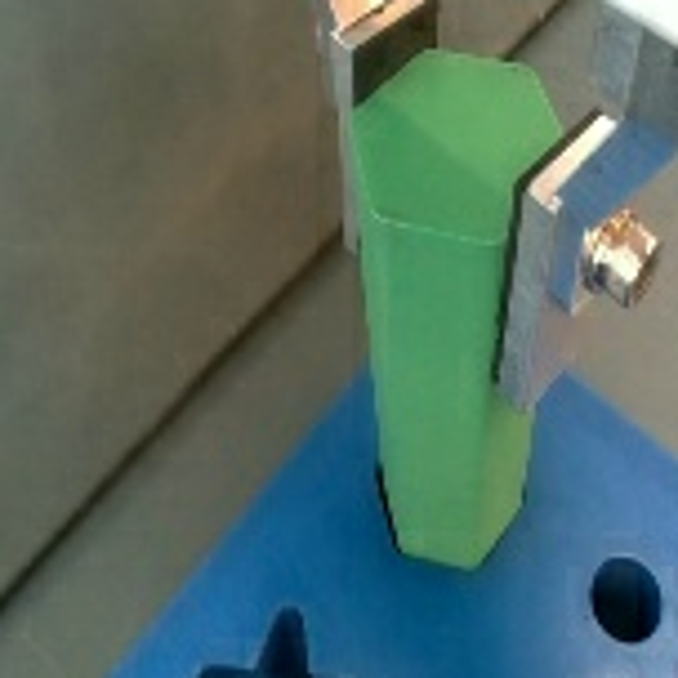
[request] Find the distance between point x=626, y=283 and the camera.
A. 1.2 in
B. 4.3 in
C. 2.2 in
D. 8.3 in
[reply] B.
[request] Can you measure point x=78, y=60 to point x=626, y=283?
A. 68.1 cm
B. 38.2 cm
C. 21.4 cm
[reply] C.
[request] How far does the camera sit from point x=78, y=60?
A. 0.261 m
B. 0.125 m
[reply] A.
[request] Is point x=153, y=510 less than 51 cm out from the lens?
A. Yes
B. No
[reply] A.
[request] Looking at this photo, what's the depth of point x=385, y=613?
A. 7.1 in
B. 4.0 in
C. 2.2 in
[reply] A.
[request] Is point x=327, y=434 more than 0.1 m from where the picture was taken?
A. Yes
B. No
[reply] A.
